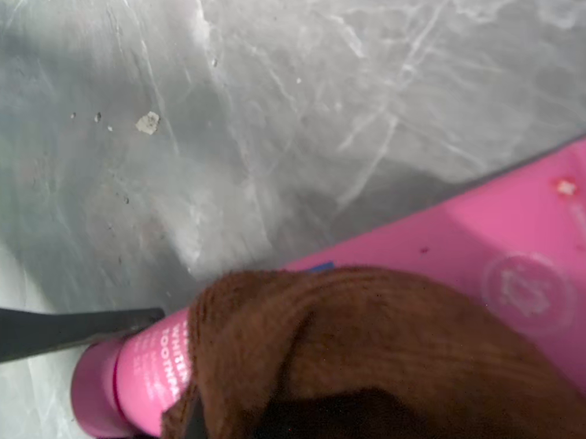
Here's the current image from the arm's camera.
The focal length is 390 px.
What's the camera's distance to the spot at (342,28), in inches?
Somewhere near 4.2 inches.
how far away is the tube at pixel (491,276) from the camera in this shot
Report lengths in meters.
Maybe 0.095 meters.
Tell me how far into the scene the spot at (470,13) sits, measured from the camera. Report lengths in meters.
Close to 0.094 meters.
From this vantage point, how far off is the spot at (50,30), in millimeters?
Its depth is about 177 millimeters.
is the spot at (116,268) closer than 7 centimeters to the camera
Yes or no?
No.
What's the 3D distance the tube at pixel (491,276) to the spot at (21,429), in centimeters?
roughly 20.7 centimeters
